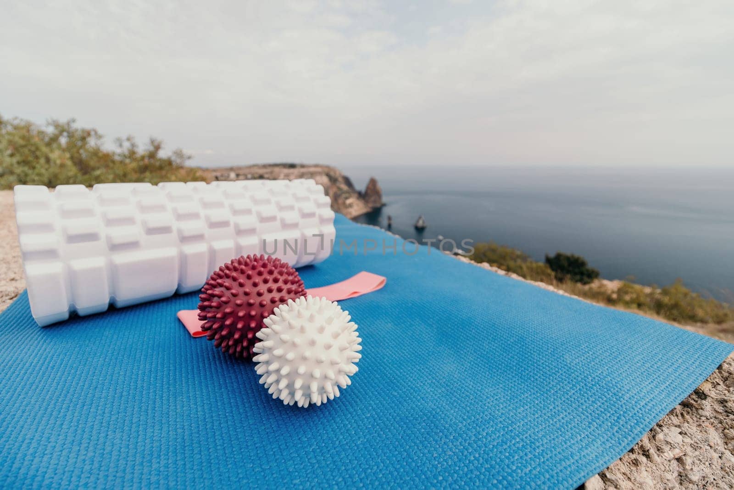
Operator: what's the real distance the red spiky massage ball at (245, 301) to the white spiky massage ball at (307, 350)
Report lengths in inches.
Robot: 2.9 in.
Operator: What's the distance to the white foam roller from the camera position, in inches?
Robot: 15.0 in.
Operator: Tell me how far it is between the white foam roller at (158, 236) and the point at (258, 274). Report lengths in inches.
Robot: 5.6 in.
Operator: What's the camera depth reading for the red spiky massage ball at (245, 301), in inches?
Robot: 11.3 in.
